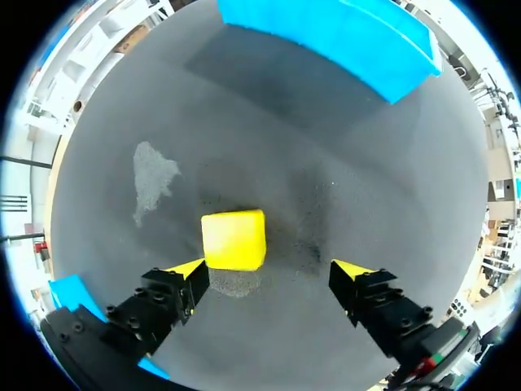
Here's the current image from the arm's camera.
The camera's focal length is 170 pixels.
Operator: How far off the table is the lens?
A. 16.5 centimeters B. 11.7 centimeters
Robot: B
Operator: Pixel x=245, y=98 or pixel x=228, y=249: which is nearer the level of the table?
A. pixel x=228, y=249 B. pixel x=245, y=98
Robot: B
